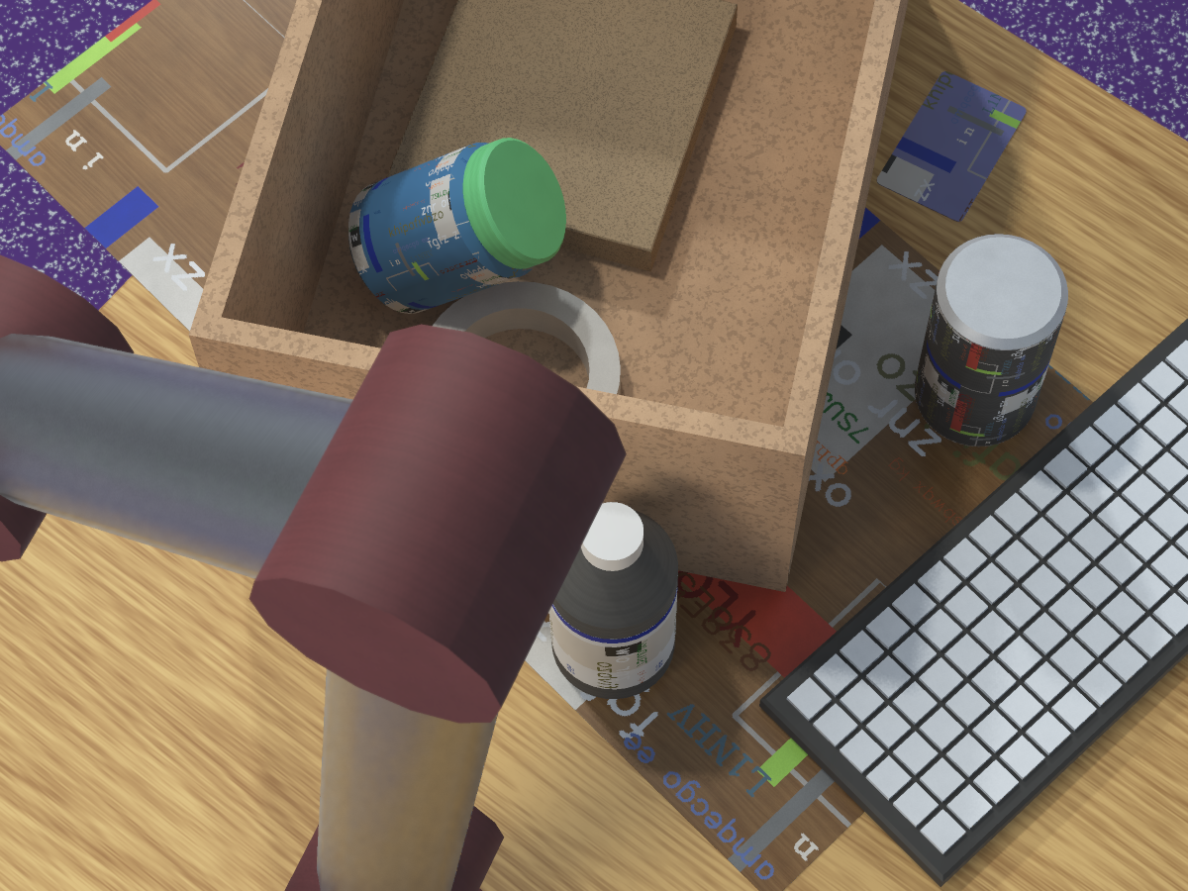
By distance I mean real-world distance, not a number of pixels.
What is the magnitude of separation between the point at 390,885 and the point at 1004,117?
681mm

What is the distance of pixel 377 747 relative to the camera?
0.865m

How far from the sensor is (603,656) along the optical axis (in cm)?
132.4

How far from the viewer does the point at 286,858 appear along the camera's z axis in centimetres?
134.6

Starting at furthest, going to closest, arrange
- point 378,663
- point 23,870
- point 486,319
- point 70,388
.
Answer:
point 486,319
point 23,870
point 70,388
point 378,663

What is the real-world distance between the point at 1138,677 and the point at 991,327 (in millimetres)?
198

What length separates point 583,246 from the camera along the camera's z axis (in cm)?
147.9

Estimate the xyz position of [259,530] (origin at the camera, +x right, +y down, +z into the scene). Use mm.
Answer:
(-96, 24, 769)

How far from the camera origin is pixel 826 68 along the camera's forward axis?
1538 mm

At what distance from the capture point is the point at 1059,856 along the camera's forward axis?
4.404 ft

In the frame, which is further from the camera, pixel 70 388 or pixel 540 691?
pixel 540 691

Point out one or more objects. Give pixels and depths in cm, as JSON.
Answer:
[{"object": "can", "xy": [989, 339], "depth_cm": 133.0}, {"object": "jar", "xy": [456, 225], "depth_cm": 138.4}]

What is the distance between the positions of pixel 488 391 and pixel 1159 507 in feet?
2.474

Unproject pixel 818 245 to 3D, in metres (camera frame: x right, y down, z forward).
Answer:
(0.125, -0.112, 1.489)

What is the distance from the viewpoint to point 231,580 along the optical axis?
1.411 metres

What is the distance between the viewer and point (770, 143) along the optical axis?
1.517 metres

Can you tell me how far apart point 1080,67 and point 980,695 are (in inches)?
55.26

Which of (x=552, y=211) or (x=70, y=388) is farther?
(x=552, y=211)
